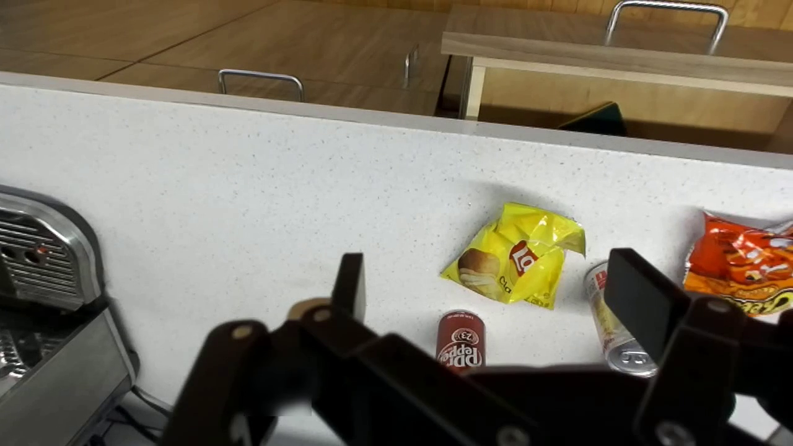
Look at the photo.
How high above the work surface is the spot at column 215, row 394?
34.9 cm
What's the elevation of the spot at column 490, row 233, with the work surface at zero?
3.7 cm
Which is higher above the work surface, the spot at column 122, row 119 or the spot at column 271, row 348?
The spot at column 271, row 348
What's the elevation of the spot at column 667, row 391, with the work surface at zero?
34.1 cm
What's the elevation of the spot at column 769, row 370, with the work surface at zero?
31.3 cm
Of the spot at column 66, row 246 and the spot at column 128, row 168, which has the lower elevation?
The spot at column 128, row 168
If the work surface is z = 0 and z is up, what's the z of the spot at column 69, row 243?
3.3 cm
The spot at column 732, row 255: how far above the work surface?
4.3 cm
